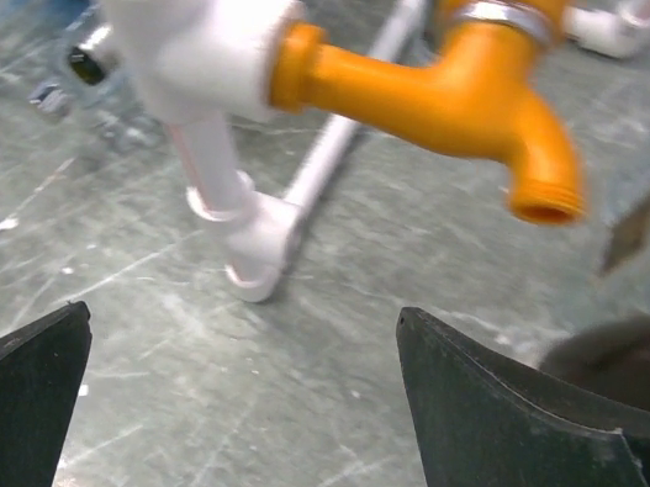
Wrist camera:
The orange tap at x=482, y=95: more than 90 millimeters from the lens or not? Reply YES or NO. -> YES
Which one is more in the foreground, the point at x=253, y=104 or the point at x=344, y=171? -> The point at x=253, y=104
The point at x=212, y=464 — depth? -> 390 millimeters
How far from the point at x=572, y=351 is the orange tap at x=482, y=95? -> 199 millimeters
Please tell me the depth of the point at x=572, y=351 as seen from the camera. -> 304 millimeters
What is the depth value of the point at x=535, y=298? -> 451 millimeters
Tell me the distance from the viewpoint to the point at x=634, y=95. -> 533 millimeters
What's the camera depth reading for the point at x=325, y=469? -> 393 millimeters
